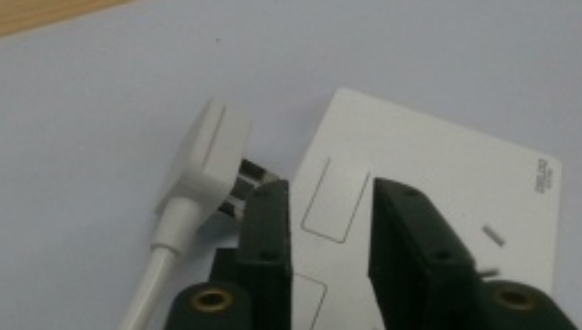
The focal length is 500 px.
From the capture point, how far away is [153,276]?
138 mm

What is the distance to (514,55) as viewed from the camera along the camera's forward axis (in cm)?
24.5

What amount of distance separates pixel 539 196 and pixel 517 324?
0.112 m

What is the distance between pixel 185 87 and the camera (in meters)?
0.214

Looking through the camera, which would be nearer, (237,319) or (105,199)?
(237,319)

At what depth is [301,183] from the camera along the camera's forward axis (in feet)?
0.526

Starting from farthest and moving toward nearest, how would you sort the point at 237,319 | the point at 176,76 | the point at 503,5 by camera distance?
the point at 503,5, the point at 176,76, the point at 237,319

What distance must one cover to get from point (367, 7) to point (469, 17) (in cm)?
5.3

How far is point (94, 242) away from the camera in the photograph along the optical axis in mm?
167

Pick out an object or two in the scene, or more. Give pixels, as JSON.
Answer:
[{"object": "white power strip", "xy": [433, 203]}]

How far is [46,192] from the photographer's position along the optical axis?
177 millimetres

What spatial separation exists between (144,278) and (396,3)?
195mm

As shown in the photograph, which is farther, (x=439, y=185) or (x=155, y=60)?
(x=155, y=60)

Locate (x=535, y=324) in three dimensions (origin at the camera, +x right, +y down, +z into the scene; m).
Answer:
(0.033, 0.021, 0.066)

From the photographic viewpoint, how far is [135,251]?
0.547 ft

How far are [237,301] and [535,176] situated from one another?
0.136 meters

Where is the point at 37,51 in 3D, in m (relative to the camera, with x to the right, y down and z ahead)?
(-0.113, -0.050, 0.219)

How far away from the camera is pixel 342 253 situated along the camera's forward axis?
14.6cm
